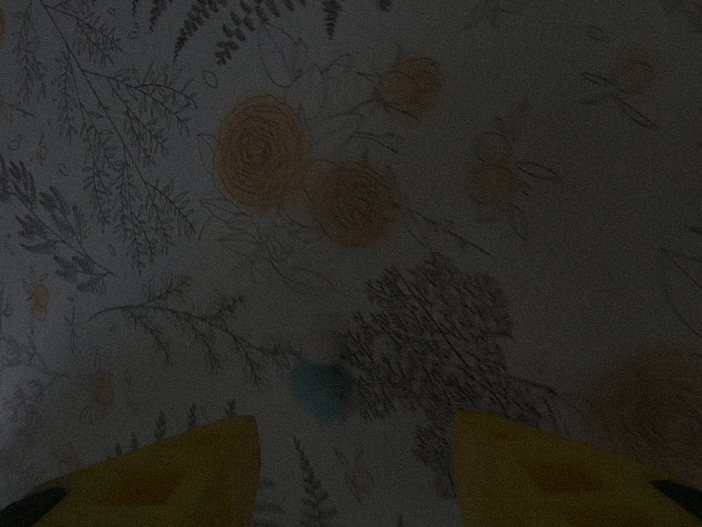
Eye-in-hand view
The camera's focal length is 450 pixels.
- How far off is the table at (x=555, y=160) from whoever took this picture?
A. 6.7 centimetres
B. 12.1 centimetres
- B
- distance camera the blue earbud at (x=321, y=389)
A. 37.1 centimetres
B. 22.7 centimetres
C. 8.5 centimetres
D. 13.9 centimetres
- D
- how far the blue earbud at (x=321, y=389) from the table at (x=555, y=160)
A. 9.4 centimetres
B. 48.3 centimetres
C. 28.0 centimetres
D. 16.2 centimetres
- A
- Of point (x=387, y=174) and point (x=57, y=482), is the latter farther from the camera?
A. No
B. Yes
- A
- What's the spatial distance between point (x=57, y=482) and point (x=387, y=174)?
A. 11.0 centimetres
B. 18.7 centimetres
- A
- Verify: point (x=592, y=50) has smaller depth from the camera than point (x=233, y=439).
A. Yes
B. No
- B
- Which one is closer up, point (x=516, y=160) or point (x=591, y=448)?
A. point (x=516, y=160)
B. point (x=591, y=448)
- B
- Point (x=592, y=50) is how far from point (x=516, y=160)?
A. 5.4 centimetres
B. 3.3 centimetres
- B
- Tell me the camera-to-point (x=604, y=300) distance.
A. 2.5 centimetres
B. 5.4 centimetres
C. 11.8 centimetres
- C
